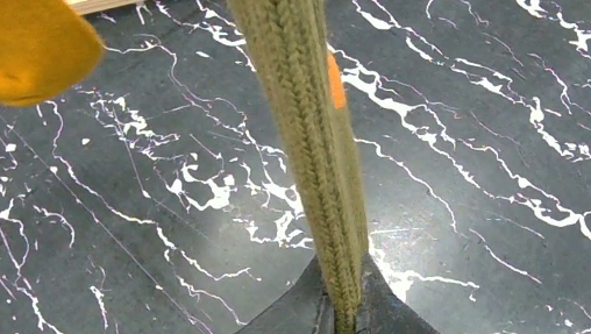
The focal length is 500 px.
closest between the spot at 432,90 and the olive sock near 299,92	The olive sock near 299,92.
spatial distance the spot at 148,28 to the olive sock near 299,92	365 mm.
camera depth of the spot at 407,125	346 mm.
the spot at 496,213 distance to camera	310 mm.
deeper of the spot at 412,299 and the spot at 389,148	The spot at 389,148.
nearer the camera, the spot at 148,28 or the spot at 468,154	The spot at 468,154.
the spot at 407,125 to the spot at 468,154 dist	46 mm.
